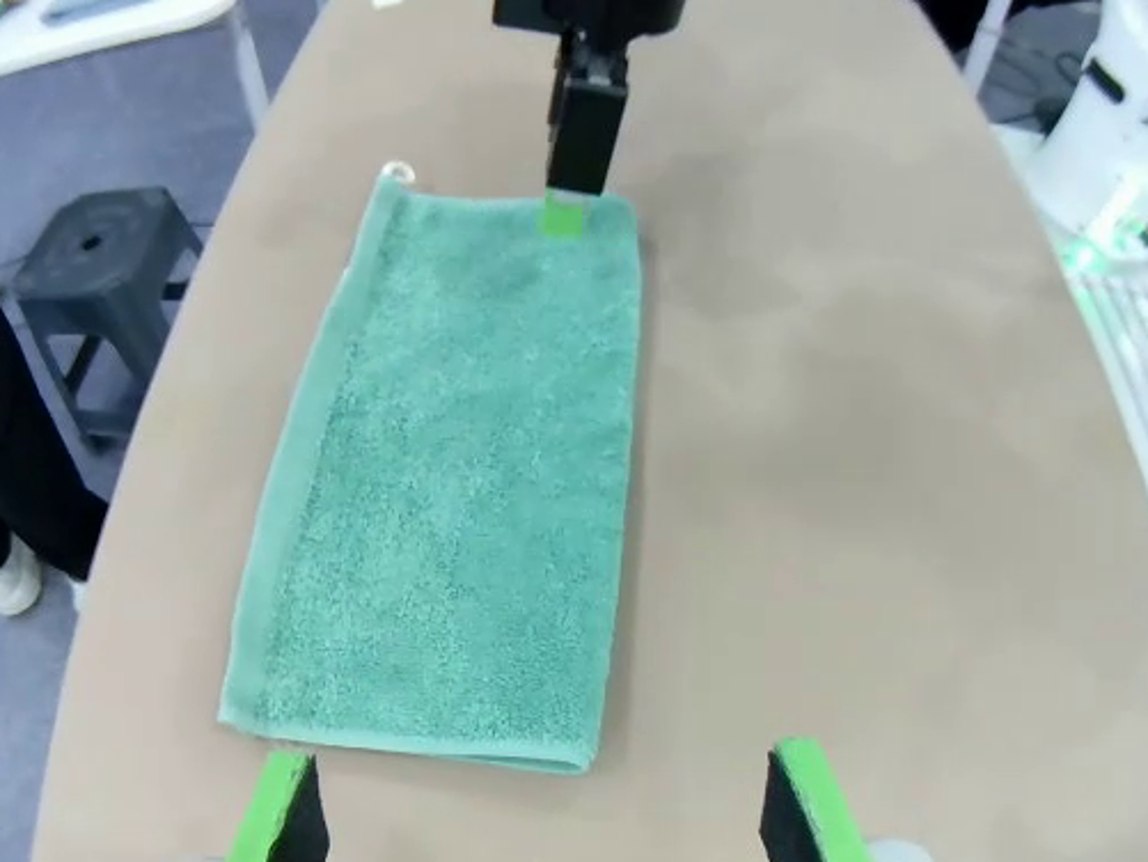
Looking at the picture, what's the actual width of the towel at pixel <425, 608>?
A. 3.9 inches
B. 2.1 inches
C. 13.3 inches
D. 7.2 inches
D
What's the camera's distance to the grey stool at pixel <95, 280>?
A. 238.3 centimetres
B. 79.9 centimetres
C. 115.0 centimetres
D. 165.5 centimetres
C
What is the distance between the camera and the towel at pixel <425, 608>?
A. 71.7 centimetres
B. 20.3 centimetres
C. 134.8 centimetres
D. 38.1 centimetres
D
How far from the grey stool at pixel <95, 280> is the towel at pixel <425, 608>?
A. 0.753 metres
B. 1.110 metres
B
